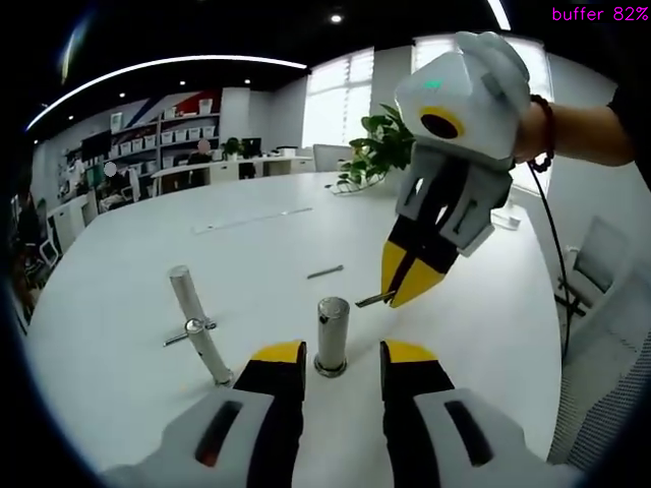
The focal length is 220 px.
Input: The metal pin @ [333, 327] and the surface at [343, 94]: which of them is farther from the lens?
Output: The surface at [343, 94]
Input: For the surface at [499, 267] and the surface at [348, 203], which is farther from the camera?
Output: The surface at [348, 203]
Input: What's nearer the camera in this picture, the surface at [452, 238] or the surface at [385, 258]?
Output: The surface at [452, 238]
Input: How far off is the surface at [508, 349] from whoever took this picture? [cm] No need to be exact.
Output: Roughly 16 cm
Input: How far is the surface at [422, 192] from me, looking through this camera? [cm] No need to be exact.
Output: Roughly 15 cm
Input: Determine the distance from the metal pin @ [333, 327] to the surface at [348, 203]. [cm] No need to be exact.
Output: Roughly 52 cm
